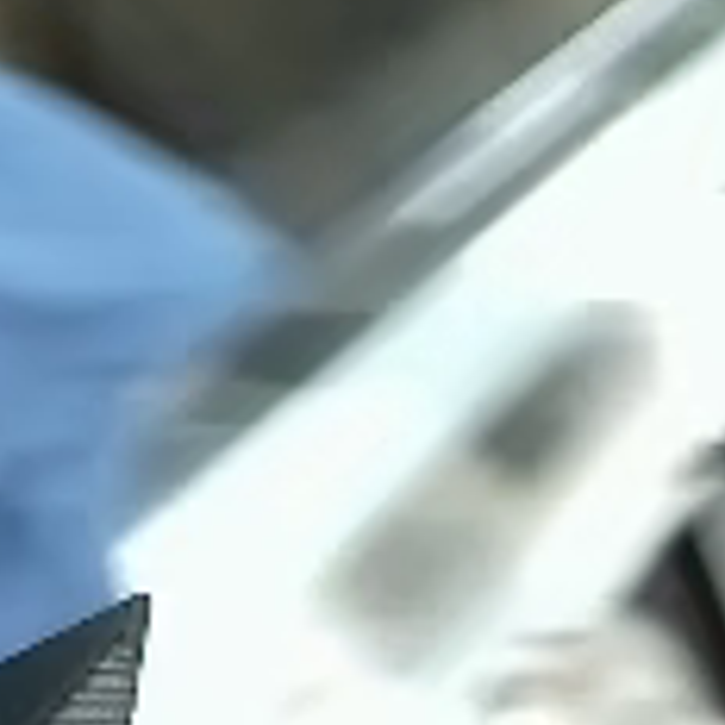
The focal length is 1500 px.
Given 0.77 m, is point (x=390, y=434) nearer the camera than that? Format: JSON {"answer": true}
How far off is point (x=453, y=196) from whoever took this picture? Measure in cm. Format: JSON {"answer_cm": 43.9}
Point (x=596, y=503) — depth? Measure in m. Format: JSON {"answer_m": 0.484}
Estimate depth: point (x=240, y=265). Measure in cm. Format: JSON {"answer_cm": 38.2}
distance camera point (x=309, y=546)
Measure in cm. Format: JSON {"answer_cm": 40.5}
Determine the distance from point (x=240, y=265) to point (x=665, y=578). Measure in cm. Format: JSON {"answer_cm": 20.8}
